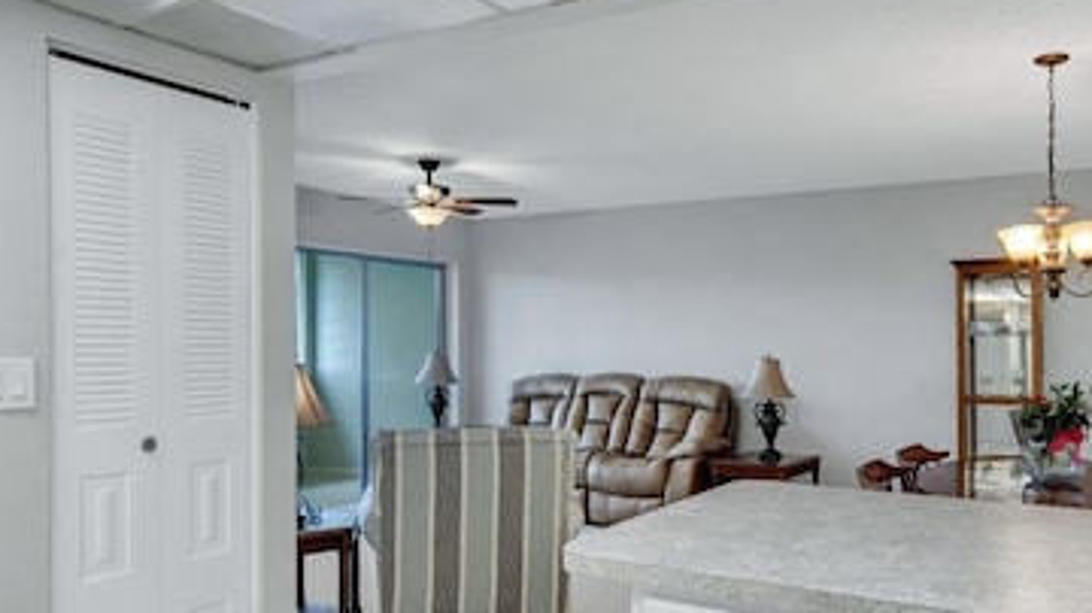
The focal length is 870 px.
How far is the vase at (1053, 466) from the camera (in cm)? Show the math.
Endpoints: (1021, 466), (1085, 466)
True size ≈ 25.3 cm
Apparent size = 1085 - 1021 = 64 px
Depth = focal length × true size / apparent size = 870 × 25.3 / 64 = 343.9 cm
